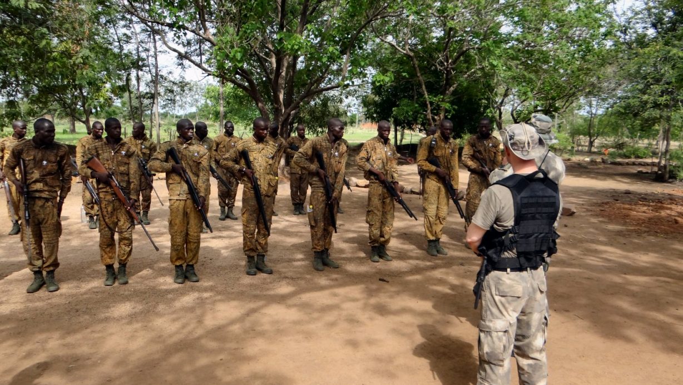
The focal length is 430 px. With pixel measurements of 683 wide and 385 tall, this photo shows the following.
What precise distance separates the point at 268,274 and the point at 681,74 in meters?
12.5

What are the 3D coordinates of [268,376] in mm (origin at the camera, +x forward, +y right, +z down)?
(3320, -563, 1418)

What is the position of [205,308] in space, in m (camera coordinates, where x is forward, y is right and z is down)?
(4.59, -1.45, 1.23)

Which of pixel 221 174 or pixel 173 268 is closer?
pixel 173 268

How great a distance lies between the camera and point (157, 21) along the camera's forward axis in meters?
10.8

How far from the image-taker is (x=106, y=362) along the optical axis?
11.5 ft

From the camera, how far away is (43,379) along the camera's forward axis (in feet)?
10.6

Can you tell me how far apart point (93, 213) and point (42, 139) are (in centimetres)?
355

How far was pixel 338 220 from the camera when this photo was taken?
29.2 feet

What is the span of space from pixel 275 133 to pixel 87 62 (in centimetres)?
818

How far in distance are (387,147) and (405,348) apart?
10.5 ft

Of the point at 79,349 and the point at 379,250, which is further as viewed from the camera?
the point at 379,250

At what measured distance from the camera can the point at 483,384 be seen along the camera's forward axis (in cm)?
278

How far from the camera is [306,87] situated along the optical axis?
15695 millimetres

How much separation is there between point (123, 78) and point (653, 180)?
70.1 ft

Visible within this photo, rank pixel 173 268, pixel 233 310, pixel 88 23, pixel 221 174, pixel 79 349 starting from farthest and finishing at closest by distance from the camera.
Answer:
pixel 88 23
pixel 221 174
pixel 173 268
pixel 233 310
pixel 79 349

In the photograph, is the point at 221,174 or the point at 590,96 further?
the point at 590,96

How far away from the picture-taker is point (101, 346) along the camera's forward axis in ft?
12.3

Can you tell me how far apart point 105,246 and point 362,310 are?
10.2 ft

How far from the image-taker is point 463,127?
22.5 m

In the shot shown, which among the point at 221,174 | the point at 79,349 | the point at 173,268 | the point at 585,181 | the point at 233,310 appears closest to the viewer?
the point at 79,349

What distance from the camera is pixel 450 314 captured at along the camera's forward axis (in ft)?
14.9

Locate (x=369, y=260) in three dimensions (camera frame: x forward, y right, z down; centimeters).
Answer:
(637, 41, 100)
